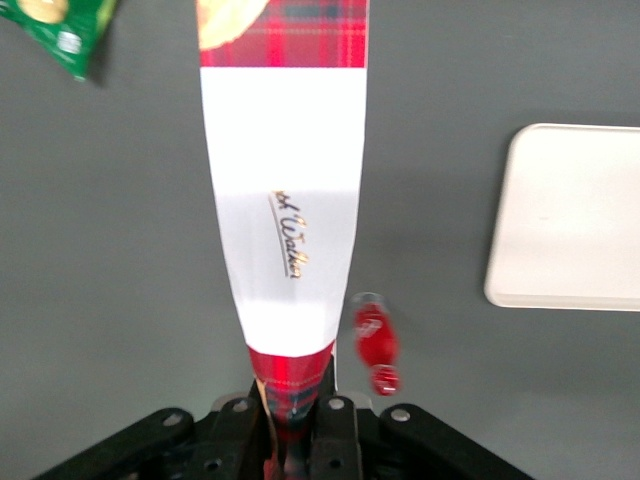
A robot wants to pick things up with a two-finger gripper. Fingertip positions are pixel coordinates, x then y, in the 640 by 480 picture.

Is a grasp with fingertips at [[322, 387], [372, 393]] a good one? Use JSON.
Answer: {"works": false, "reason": "misses"}

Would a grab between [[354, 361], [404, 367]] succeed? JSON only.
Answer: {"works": true}

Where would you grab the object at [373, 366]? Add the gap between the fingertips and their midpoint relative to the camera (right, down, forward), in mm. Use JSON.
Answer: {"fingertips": [[356, 362], [402, 364]], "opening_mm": 57, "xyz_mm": [70, 146, 480]}

